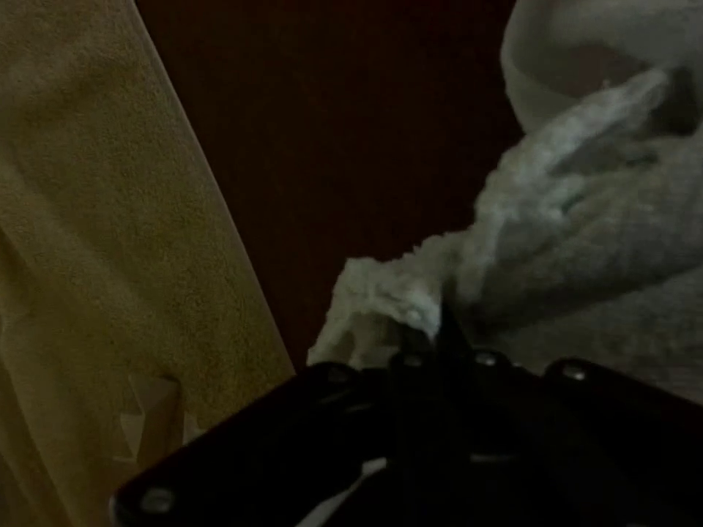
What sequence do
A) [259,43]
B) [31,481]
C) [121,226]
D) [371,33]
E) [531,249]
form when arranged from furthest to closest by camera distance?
[31,481]
[121,226]
[259,43]
[371,33]
[531,249]

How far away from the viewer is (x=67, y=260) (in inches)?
13.57

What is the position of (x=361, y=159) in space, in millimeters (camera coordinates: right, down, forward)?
(4, -44, 229)

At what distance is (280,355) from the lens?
0.872ft

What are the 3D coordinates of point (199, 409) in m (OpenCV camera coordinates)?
(-0.084, 0.081, 0.292)

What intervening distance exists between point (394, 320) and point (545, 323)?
46mm

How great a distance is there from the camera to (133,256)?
1.022ft

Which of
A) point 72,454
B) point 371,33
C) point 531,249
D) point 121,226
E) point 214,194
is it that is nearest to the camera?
point 531,249

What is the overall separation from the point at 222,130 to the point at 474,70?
132 mm

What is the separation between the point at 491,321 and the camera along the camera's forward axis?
0.540 ft

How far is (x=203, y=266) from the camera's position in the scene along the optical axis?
28.3cm

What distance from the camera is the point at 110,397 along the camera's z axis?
0.337m

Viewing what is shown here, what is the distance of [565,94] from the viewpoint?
0.173 metres

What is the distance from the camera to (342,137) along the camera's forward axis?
0.233m

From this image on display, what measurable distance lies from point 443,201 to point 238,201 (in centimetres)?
11.1

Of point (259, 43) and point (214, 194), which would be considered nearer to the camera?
point (259, 43)

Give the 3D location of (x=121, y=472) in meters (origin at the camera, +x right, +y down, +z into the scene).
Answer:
(-0.150, 0.136, 0.342)

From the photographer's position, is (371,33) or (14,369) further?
(14,369)

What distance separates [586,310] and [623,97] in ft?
0.200

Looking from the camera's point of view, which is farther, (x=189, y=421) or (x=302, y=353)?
(x=189, y=421)

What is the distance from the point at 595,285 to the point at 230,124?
18.7cm

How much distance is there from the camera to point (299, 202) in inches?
9.86

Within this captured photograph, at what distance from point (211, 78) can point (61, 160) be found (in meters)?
0.137
